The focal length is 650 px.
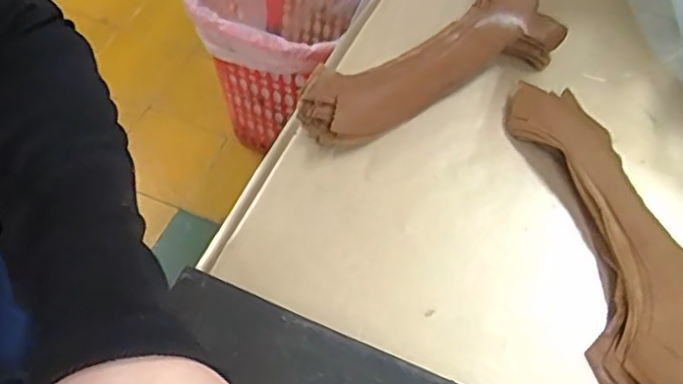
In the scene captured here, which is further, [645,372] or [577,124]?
[577,124]

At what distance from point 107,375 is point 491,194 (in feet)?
1.004

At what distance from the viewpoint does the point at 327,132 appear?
17.12 inches

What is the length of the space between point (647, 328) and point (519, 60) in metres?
0.216

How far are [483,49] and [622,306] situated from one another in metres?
0.206

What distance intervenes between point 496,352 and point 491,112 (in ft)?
0.576

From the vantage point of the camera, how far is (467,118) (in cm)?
45.8

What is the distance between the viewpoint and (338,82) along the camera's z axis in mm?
443

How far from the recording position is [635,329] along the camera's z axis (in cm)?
36.1

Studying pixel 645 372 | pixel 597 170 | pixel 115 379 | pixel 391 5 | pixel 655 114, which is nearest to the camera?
pixel 115 379

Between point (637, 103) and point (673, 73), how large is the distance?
37 mm

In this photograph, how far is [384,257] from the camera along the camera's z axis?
39.4cm

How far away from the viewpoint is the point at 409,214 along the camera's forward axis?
413 mm

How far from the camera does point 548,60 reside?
484mm

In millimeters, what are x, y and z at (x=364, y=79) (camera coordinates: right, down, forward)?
(15, -78, 442)

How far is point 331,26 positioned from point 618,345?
3.280 feet

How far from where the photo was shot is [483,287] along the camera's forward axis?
0.387m

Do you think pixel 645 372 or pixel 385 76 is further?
pixel 385 76

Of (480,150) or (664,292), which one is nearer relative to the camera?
(664,292)

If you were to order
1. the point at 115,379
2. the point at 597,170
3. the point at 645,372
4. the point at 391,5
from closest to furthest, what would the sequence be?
the point at 115,379
the point at 645,372
the point at 597,170
the point at 391,5

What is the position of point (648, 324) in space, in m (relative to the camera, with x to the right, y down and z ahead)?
(0.167, 0.072, 0.359)

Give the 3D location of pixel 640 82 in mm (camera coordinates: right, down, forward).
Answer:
(218, -81, 476)

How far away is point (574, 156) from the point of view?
424 millimetres
